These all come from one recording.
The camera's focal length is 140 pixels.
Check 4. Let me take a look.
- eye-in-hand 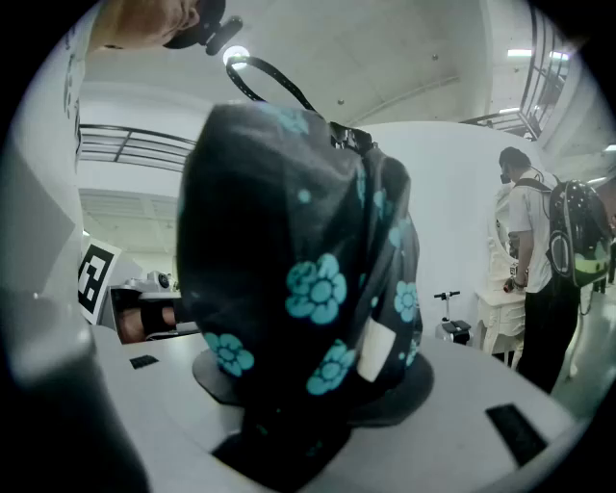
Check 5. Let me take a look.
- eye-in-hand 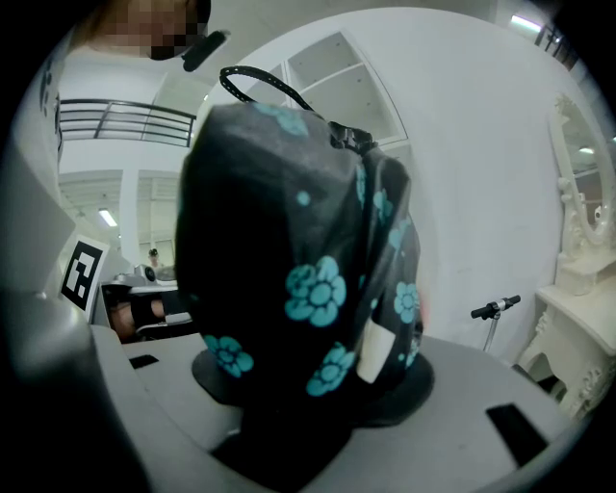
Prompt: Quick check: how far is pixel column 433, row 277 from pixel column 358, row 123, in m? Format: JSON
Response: {"estimate_m": 0.79}

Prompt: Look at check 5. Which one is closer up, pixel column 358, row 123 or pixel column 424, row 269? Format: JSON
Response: {"estimate": "pixel column 424, row 269"}

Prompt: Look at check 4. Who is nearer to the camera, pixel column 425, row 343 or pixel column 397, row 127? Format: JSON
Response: {"estimate": "pixel column 425, row 343"}

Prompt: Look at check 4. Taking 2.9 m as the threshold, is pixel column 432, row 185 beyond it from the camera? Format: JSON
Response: {"estimate": false}

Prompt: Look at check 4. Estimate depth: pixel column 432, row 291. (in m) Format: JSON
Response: {"estimate_m": 1.24}

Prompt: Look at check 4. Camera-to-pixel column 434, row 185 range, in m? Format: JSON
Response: {"estimate_m": 1.29}

